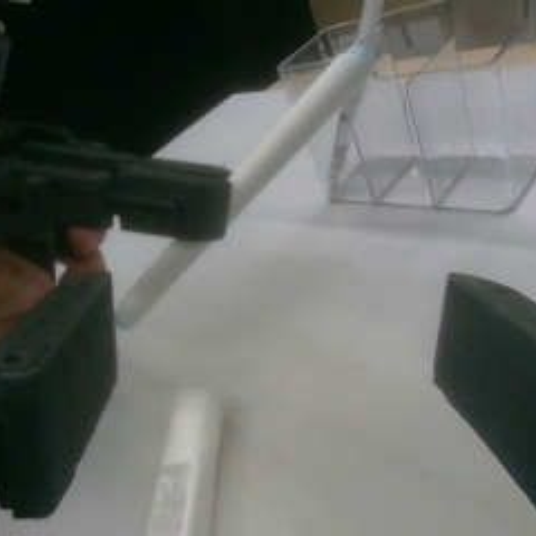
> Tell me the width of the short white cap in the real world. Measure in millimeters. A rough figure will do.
22 millimeters
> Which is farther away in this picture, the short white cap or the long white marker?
The short white cap
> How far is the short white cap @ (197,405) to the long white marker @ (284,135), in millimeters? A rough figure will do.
123 millimeters
